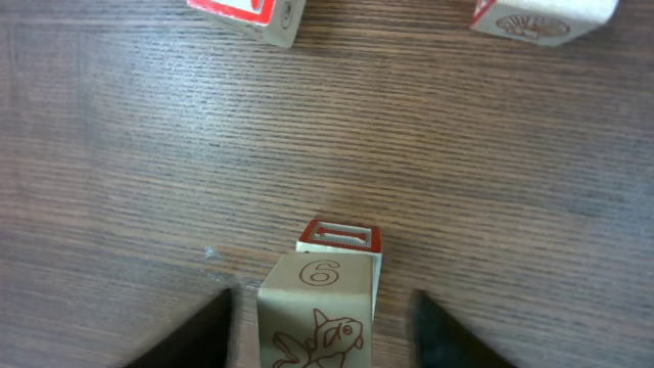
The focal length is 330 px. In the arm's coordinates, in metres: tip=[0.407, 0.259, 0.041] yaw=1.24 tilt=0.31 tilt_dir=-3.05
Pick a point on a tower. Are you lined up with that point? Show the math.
Tower: pixel (318, 300)
Spot straight below the gripper: (323, 304)
Error right in the image ≈ 0.000 m
Error up in the image ≈ 0.006 m
Image right, in the arm's axes = (cos(yaw), sin(yaw)) = (cos(1.24), sin(1.24)) = (0.325, 0.946)
Image up, in the arm's axes = (-sin(yaw), cos(yaw)) = (-0.946, 0.325)
Move = error right * image right + error up * image up = 0.000 * (0.325, 0.946) + 0.006 * (-0.946, 0.325) = (-0.006, 0.002) m
New position = tip + move = (0.407, 0.259) + (-0.006, 0.002) = (0.401, 0.261) m
Length of the move = sqrt((-0.006)^2 + 0.002^2) = 0.006 m
Lined up (within 0.02 m)? 0.006 < 0.02, so yes
